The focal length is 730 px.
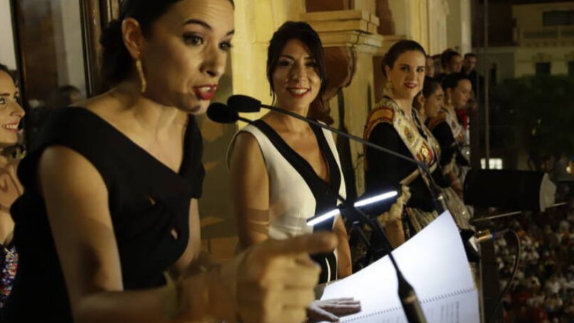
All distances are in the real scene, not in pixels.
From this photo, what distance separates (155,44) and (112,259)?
0.34 m

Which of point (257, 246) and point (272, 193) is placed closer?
point (257, 246)

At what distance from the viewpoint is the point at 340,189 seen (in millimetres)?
2200

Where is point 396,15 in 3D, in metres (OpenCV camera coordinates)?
(1.09, -1.45, 7.22)

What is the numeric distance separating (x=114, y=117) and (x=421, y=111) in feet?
11.7

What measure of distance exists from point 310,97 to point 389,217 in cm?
67

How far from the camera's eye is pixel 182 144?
125 cm

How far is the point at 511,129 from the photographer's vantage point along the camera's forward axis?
93.2 feet

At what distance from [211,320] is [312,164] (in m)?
1.29

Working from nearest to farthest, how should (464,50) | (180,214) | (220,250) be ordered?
1. (180,214)
2. (220,250)
3. (464,50)

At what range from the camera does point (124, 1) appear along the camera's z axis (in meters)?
1.18

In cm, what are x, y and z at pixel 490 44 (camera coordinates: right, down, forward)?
(979, -562, 3475)

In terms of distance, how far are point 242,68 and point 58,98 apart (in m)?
0.83

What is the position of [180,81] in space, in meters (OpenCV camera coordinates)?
(-0.16, -0.12, 1.13)

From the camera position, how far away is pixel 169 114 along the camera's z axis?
1186 millimetres

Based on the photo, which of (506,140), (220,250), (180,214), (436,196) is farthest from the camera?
(506,140)

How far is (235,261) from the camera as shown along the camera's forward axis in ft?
2.74

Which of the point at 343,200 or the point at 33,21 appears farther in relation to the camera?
the point at 33,21

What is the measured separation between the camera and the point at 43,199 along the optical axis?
1083 mm

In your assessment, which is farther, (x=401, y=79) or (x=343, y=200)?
(x=401, y=79)

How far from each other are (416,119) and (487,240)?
1.69 metres

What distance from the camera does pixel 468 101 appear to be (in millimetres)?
6177

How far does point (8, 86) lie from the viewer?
1987mm
